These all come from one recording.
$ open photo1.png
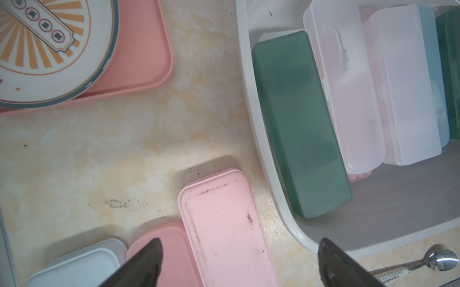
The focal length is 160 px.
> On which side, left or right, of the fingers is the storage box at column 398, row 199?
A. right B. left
A.
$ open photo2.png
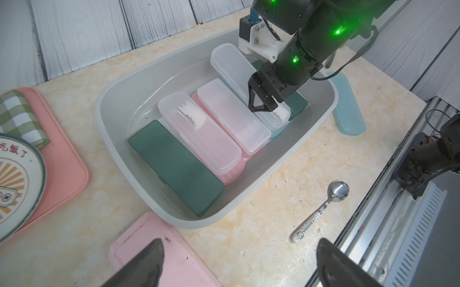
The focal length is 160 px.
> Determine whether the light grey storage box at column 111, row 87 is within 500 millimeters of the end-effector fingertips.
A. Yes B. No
A.
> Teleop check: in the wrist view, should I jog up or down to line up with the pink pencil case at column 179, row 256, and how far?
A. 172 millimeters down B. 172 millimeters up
A.
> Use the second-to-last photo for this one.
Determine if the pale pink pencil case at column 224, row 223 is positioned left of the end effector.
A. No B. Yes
B.
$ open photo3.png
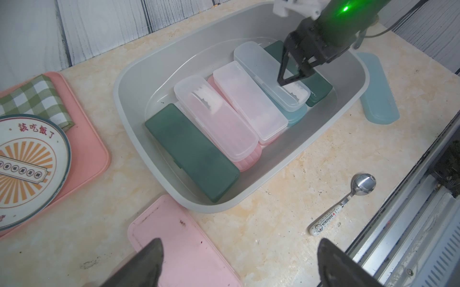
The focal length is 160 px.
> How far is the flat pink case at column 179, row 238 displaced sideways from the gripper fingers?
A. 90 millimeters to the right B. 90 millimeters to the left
B.
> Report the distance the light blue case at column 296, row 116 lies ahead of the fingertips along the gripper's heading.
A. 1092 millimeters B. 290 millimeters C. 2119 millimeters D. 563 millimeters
B.
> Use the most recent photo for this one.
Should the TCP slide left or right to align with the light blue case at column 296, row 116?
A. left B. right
B.
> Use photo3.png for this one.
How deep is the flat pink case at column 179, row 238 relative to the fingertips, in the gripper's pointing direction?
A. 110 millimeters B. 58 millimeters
A.
